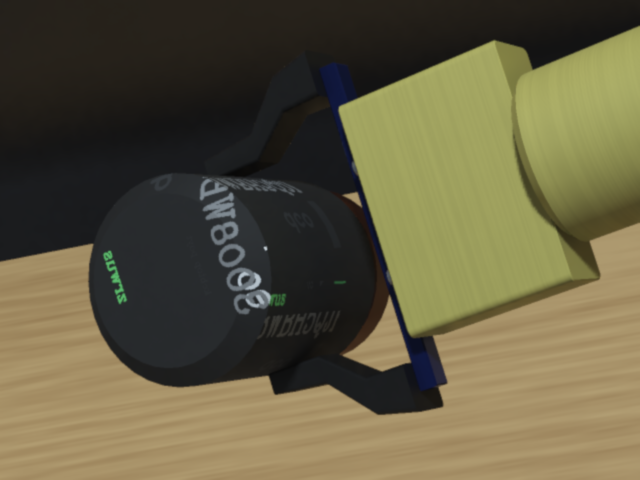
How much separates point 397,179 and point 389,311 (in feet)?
1.383

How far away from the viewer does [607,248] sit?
3.039 feet

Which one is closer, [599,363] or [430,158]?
[430,158]

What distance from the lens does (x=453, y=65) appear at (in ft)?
1.665

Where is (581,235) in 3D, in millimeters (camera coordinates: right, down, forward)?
(73, -1, 496)

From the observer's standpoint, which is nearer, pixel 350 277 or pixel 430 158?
pixel 430 158

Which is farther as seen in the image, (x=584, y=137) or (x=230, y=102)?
(x=230, y=102)

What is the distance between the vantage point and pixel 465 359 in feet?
2.953

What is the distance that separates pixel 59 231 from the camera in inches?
43.21

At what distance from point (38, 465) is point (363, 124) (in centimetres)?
45.6

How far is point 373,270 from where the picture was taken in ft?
1.847

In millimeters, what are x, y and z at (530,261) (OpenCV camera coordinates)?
(59, 6, 497)

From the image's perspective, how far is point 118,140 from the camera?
1043 millimetres

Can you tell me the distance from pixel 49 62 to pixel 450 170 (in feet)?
1.739

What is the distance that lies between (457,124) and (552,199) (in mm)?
39

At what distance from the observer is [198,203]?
0.507 metres

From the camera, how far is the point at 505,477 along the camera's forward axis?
2.779 feet
